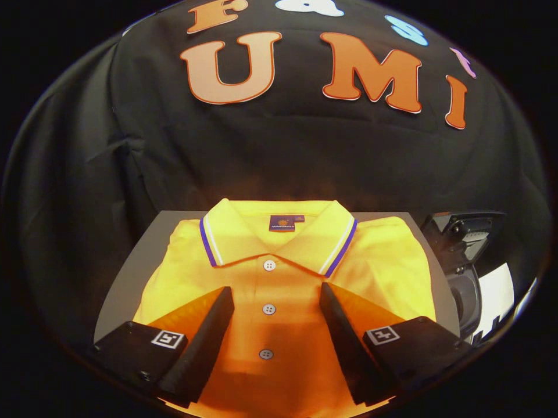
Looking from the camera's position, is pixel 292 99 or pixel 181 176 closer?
pixel 292 99

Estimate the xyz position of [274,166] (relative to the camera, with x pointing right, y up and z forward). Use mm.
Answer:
(-17, 165, 625)

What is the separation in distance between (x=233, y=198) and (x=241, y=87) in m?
0.469

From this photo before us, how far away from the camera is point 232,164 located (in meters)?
0.621

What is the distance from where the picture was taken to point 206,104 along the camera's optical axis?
0.464 metres

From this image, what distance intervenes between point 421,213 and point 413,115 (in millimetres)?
573

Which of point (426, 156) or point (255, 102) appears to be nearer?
point (255, 102)

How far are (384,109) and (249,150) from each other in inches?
19.31

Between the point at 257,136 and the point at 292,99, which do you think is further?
the point at 257,136

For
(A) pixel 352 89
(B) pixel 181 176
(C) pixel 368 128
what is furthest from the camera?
(B) pixel 181 176

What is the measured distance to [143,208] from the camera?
22.47 inches

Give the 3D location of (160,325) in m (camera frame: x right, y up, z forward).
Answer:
(-0.071, -0.080, 0.072)

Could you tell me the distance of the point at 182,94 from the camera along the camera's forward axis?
0.427 meters

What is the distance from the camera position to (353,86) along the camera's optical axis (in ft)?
1.361

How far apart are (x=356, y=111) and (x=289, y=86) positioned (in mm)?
227

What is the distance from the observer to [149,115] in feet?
1.453

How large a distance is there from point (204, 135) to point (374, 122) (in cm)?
56.3

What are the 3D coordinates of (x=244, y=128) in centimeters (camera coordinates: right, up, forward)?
(-10.6, 29.3, 53.1)

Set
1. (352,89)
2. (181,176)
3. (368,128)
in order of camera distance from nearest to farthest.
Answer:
1. (352,89)
2. (368,128)
3. (181,176)

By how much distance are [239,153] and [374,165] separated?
0.484 m

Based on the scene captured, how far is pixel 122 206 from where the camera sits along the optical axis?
46.9cm

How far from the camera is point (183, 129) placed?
0.517 metres

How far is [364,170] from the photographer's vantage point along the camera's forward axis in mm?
622
